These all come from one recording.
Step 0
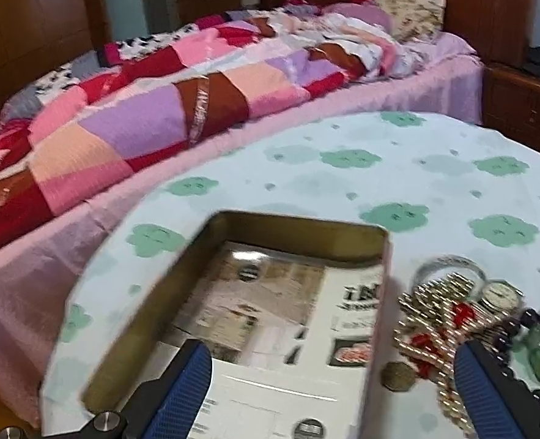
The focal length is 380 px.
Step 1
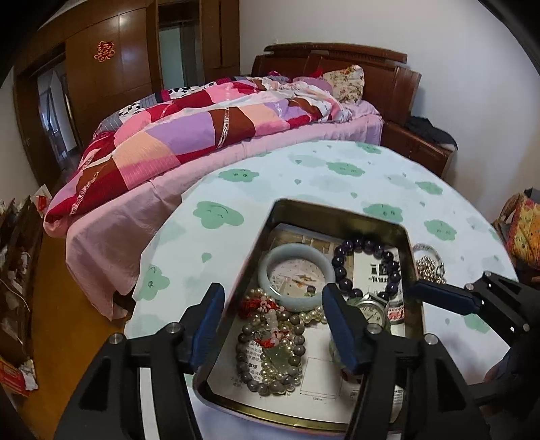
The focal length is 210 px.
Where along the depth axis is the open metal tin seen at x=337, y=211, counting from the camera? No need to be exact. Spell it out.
twenty-one centimetres
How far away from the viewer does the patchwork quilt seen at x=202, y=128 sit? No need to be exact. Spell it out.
sixty-eight centimetres
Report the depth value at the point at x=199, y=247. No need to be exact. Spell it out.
twenty-two centimetres
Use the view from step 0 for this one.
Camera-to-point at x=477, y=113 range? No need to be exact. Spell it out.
one hundred thirty-six centimetres
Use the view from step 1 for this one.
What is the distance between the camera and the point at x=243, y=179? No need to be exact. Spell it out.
thirty-two centimetres
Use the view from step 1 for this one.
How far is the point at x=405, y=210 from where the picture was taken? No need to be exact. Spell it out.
twenty-eight centimetres
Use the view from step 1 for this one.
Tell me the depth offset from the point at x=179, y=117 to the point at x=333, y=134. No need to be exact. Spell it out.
thirty-one centimetres
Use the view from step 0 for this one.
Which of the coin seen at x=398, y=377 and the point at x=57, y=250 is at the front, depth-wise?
the coin seen at x=398, y=377
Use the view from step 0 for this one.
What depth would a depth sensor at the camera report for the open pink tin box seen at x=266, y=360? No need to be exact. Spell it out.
twenty-four centimetres
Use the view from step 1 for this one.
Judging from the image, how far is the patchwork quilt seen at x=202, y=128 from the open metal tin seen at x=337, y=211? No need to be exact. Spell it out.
sixty-eight centimetres
